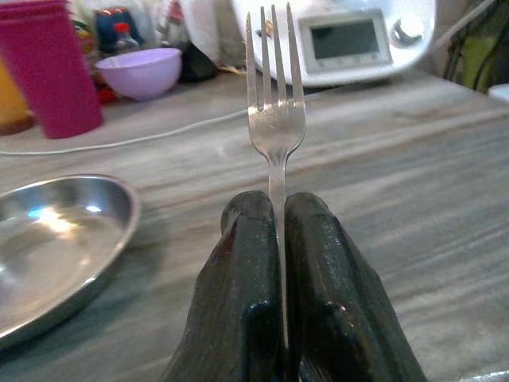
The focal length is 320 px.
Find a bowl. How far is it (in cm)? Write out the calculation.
Position in the image: (141, 75)
Edge pixels: (106, 81), (180, 68)
Span in pixels = sqrt((180 - 106)^2 + (81 - 68)^2) = 75 px
Actual span ≈ 11.9 cm
Distance from the camera = focal length * actual span / span in pixels = 320 * 11.9 / 75 = 50.8 cm
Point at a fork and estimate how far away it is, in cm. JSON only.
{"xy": [278, 121], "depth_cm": 12.7}
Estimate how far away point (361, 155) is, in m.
0.29
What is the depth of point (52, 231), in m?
0.23
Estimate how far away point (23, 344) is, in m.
0.16
